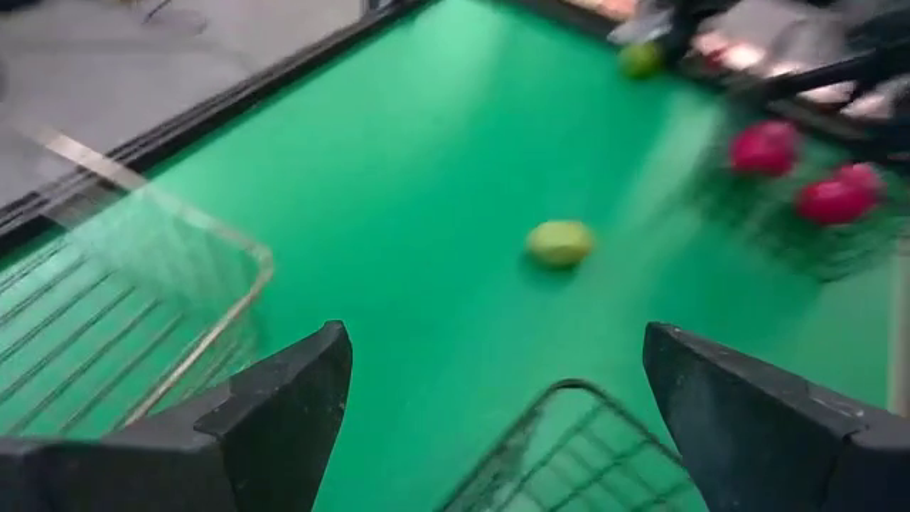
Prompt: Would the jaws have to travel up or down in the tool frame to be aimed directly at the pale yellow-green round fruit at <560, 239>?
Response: Down

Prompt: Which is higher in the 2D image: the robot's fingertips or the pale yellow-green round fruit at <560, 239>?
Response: The pale yellow-green round fruit at <560, 239>

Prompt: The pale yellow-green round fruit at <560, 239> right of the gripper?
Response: Yep

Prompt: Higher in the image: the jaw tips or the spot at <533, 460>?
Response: The jaw tips

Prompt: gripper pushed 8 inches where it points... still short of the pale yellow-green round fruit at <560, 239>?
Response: Yep

